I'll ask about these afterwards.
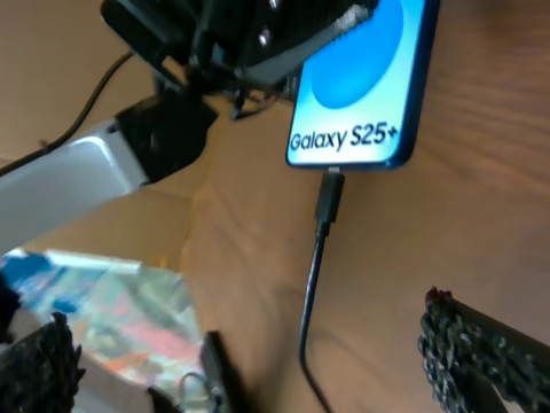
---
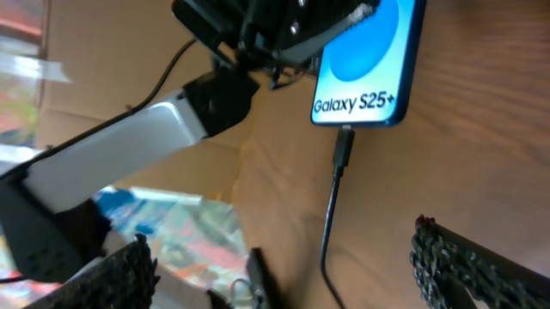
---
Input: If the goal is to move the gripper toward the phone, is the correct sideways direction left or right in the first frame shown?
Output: right
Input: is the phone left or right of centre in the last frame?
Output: right
